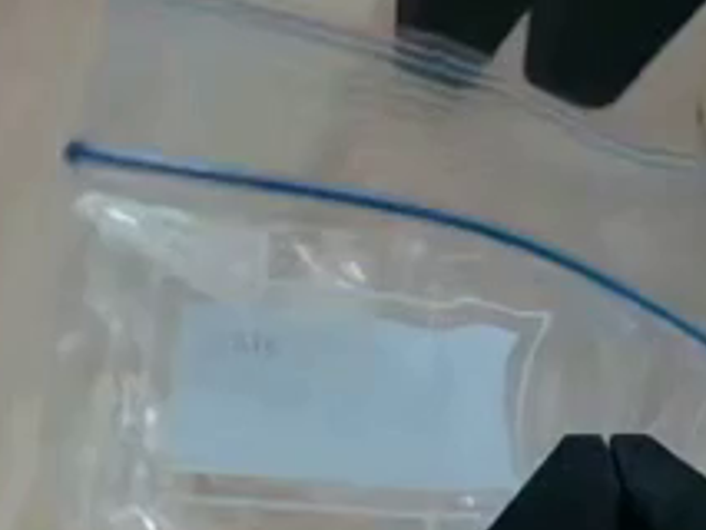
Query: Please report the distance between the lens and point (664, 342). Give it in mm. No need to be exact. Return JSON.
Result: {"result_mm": 205}
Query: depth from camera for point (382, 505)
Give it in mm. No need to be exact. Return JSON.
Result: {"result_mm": 200}
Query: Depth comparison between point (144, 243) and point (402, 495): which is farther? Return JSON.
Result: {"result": "point (144, 243)"}
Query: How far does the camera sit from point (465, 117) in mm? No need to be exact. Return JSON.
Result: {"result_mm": 248}
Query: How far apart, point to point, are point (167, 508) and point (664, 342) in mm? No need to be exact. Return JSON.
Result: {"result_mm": 101}
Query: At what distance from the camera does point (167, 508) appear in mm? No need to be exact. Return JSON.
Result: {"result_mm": 211}
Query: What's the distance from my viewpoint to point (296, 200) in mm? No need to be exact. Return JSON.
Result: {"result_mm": 246}
